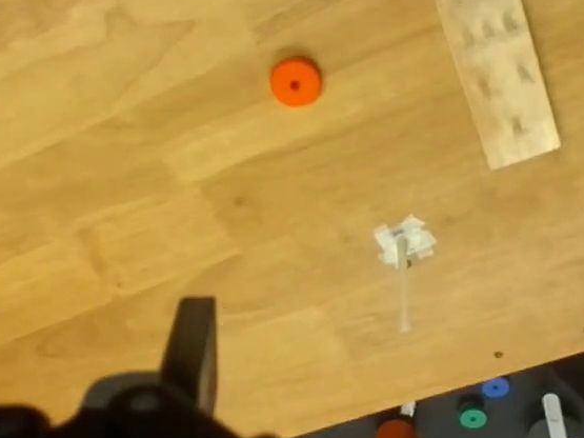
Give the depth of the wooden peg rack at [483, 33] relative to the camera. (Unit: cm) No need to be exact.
approx. 54 cm
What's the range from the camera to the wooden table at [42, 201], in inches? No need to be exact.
approx. 25 in
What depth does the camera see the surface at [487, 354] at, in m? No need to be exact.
approx. 0.71 m
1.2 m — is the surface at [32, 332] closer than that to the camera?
yes
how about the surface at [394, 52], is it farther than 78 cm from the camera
no
